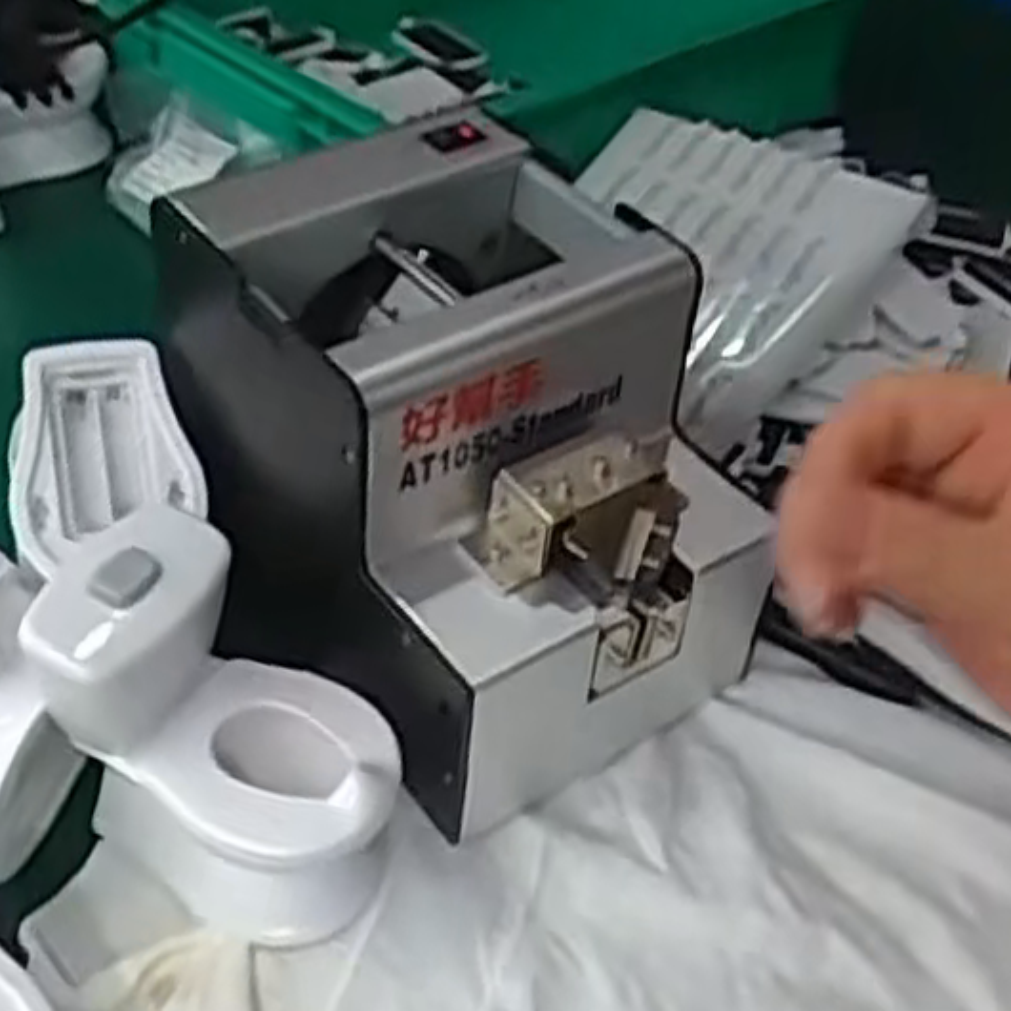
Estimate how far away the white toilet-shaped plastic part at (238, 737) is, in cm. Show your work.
Edge pixels: (63, 559), (366, 904)
True span ≈ 13.4 cm
Span in pixels = √((366 - 63)² + (904 - 559)²) = 459 px
Focal length ≈ 1400 px
Distance from the camera = focal length × true span / span in pixels = 1400 × 13.4 / 459 = 40.9 cm
